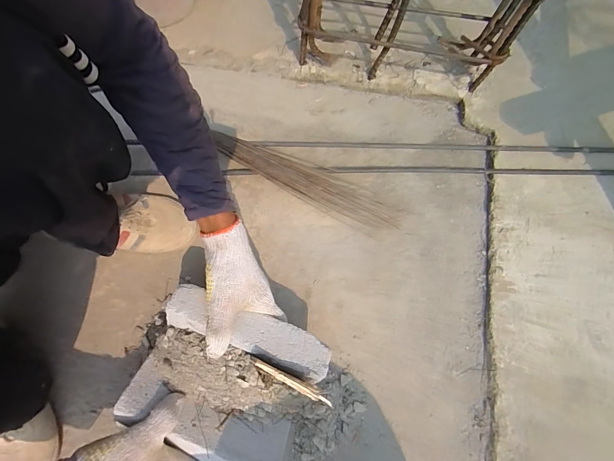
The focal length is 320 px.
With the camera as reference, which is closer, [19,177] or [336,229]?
[19,177]

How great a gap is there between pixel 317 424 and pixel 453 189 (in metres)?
0.430

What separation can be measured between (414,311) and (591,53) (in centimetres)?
62.3

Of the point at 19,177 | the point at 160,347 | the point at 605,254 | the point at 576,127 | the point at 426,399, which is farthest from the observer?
the point at 576,127

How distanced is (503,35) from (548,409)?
21.47 inches

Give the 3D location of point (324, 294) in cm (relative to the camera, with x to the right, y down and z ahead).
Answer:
(2.7, 10.0, 51.1)

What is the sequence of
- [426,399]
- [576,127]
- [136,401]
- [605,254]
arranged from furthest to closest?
[576,127] → [605,254] → [426,399] → [136,401]

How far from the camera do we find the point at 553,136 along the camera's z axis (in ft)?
1.893

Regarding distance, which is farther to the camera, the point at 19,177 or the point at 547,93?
the point at 547,93

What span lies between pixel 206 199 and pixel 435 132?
45.0 cm

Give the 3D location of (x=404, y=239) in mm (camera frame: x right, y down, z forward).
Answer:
(160, 15, 535)

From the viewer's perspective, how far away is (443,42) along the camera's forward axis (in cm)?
59.7

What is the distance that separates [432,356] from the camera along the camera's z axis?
489 millimetres

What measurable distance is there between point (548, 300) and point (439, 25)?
555 millimetres

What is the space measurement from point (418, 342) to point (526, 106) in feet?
1.522

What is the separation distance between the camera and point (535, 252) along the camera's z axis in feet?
1.707

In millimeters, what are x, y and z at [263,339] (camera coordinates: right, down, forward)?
(-50, 125, 371)

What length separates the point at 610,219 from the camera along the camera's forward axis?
54.4 centimetres

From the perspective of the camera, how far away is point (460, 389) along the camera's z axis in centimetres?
47.7

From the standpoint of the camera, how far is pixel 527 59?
619 mm

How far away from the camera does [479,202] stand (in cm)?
55.7

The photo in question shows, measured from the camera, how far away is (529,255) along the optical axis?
20.46 inches
